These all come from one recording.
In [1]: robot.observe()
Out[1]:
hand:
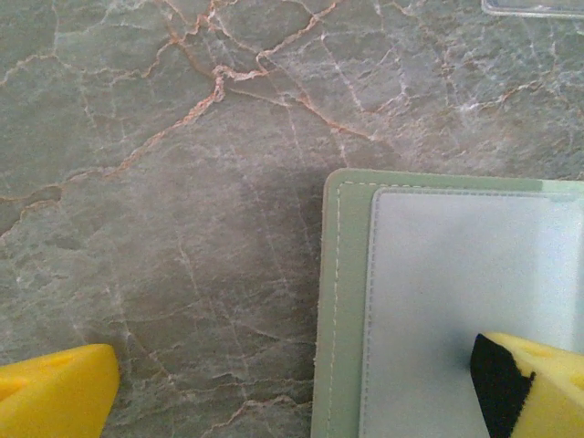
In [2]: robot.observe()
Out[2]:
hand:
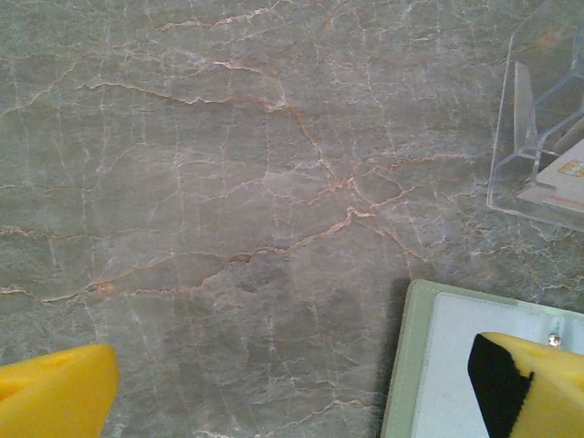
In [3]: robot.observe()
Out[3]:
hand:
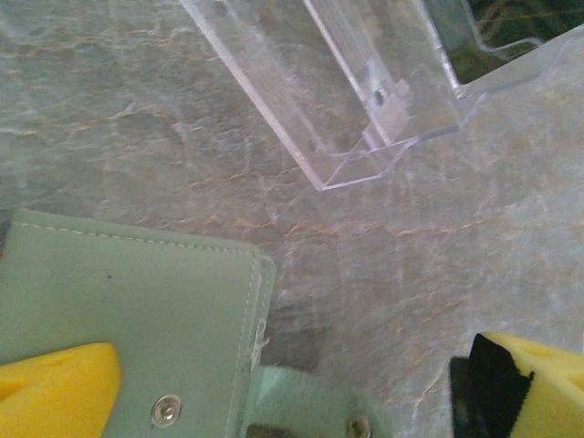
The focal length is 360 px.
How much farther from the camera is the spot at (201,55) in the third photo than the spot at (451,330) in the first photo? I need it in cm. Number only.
2.9
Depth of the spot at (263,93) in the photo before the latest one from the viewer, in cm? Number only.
18.5
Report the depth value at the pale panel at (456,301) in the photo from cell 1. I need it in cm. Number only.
9.5
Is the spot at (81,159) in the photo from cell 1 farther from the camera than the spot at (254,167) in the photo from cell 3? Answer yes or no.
No.
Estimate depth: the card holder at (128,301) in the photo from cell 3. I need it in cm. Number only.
9.6
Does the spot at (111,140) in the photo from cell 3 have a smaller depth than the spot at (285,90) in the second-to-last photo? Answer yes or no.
Yes.
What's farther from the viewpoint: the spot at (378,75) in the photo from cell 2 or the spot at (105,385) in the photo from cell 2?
spot at (378,75) in the photo from cell 2
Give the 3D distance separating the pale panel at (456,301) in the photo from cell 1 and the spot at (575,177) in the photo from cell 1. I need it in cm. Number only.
4.7
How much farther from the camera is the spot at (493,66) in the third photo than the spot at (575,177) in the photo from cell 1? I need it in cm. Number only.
3.6
